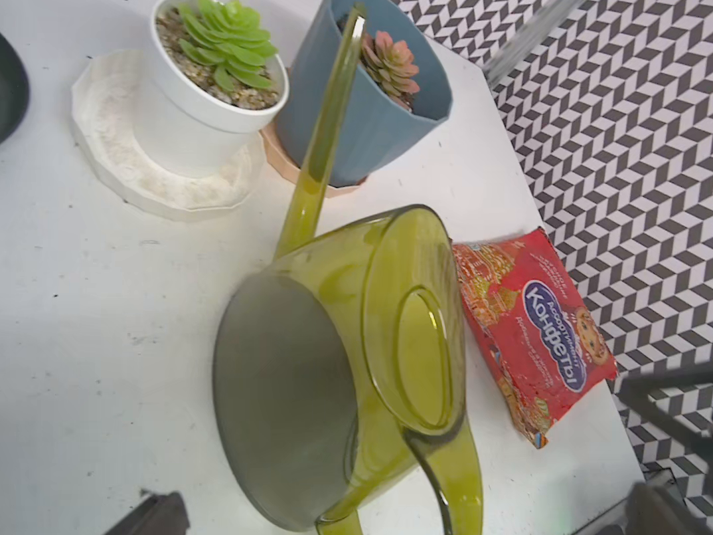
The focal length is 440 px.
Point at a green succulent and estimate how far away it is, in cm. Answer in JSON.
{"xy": [226, 42], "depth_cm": 29.6}
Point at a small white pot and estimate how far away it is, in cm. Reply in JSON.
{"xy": [190, 131], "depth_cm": 30.3}
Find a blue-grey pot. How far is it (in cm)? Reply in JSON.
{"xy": [381, 131], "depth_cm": 38.5}
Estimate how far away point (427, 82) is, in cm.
44.5
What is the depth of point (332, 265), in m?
0.243
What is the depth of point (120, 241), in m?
0.298
